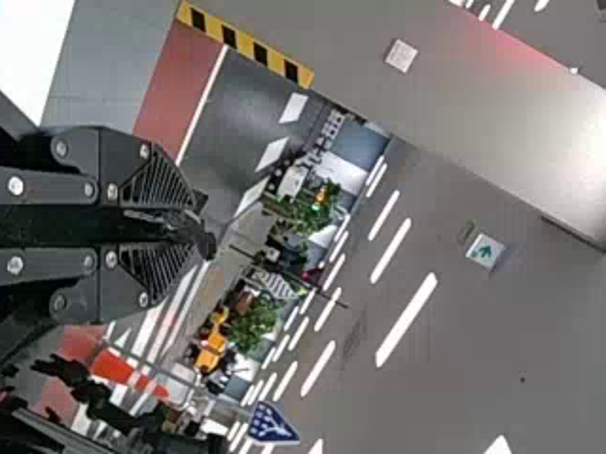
pixel (561, 87) range from camera ... 198 cm
larger camera distance pixel (209, 324) or pixel (86, 72) ... pixel (209, 324)
pixel (228, 314) z-depth ... 795 cm
